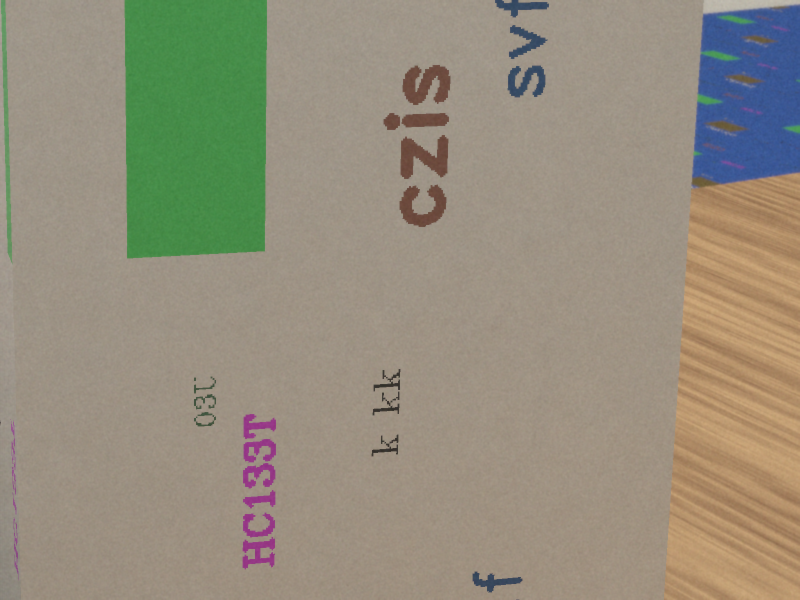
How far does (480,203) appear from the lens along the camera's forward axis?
48.0cm

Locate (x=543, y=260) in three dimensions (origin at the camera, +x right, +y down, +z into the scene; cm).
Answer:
(3.1, -0.8, 48.8)

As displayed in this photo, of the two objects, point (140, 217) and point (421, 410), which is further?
point (421, 410)

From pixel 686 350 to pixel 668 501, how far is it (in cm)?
32.0

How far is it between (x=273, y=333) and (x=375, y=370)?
2.4 centimetres

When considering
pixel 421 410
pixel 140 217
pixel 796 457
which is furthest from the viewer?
pixel 796 457

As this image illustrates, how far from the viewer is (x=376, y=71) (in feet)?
1.525

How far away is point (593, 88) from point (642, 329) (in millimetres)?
56

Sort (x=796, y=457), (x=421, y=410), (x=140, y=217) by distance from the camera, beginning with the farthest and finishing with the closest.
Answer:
(x=796, y=457) → (x=421, y=410) → (x=140, y=217)

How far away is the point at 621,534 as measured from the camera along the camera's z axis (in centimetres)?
51.3

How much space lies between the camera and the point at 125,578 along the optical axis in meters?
0.484

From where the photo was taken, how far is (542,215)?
0.484 m

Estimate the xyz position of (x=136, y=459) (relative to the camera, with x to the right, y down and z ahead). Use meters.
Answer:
(-0.055, 0.033, 0.476)

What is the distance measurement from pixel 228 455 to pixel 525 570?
0.246 ft

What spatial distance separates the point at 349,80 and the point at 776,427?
33.3cm

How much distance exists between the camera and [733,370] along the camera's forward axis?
0.810 meters

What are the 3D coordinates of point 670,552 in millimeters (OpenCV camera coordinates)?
(78, 72, 657)

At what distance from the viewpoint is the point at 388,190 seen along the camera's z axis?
1.553 ft

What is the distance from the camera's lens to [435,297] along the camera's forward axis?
1.586 ft

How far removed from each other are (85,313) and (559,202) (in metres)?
0.102

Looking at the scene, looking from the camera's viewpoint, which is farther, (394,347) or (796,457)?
(796,457)

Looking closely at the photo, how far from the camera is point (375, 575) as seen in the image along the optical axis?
49.9cm
